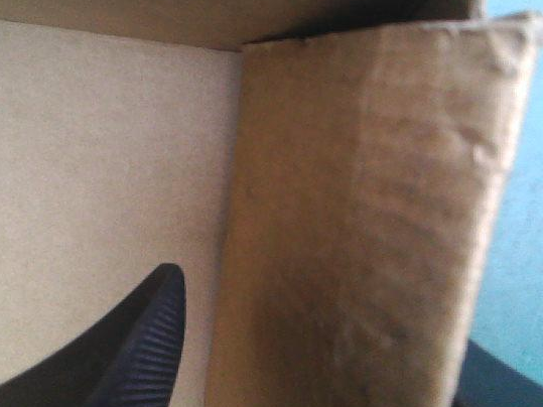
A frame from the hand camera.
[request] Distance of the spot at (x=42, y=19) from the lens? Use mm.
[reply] 142
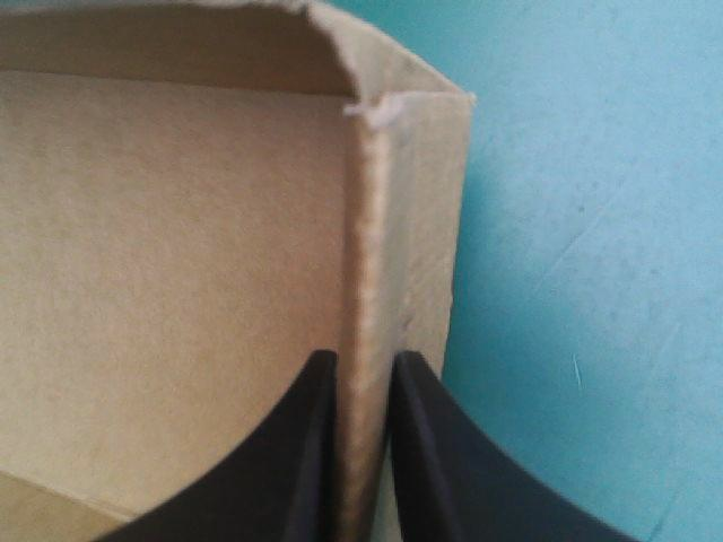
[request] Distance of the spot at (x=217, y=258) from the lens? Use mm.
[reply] 207
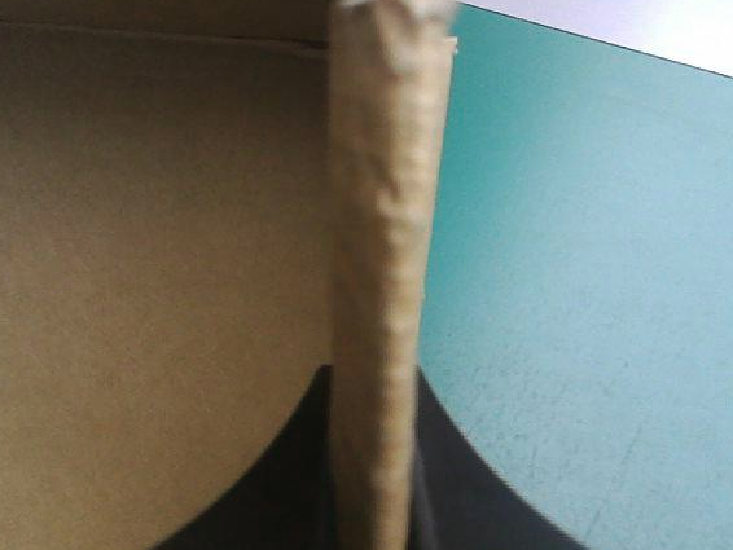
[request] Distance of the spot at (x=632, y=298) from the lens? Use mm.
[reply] 414
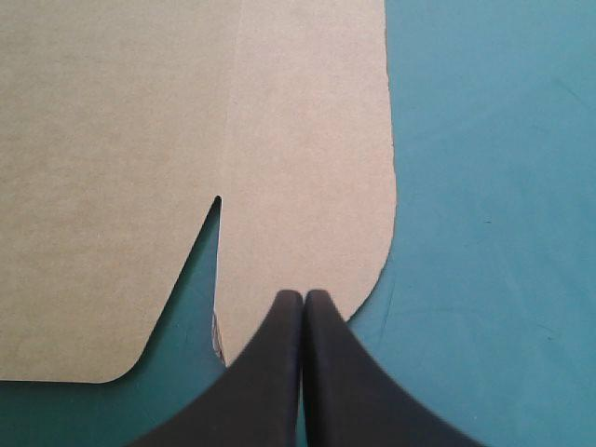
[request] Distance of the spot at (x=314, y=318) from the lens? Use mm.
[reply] 100
